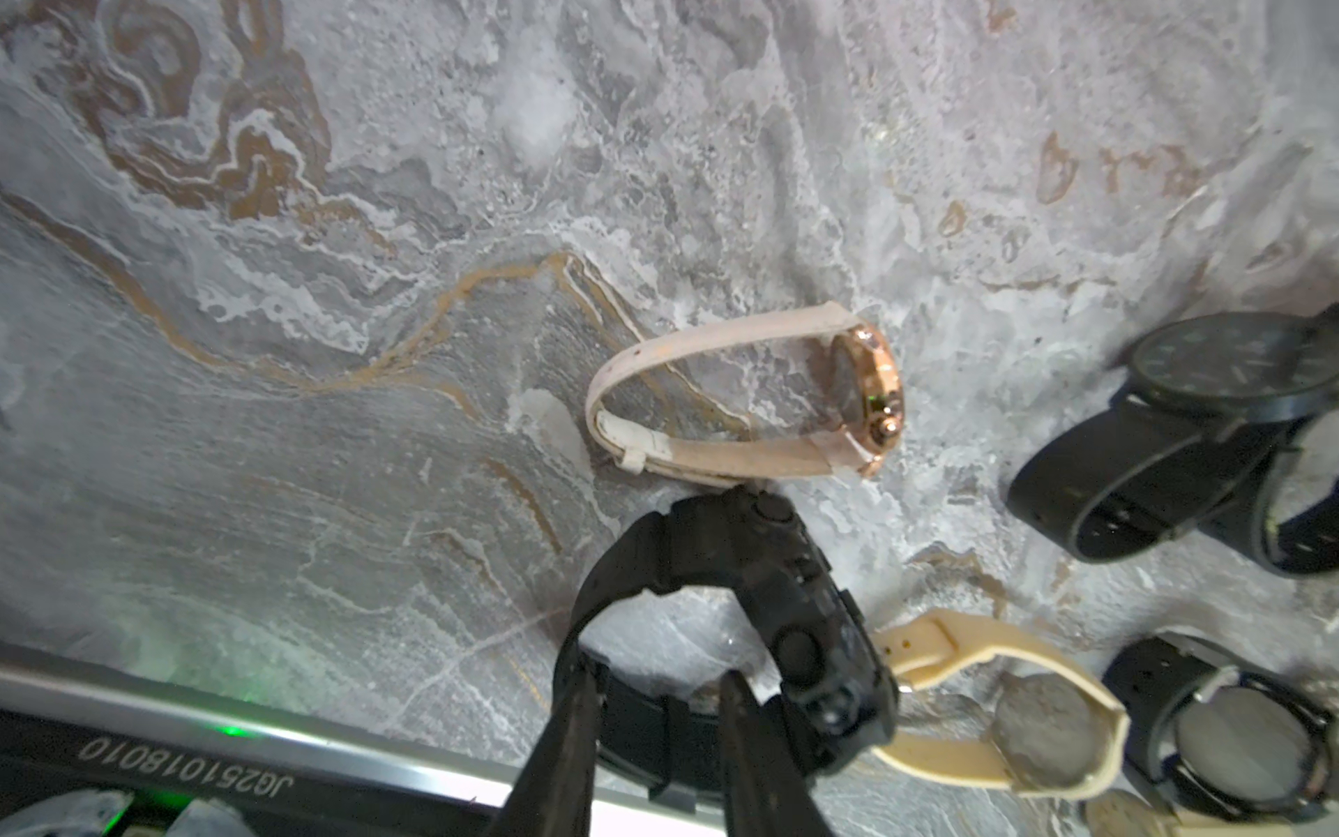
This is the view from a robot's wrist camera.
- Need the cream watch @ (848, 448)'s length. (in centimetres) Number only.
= 6.9
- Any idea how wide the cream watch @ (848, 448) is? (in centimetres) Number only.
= 3.6
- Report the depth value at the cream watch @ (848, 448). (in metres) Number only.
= 0.121
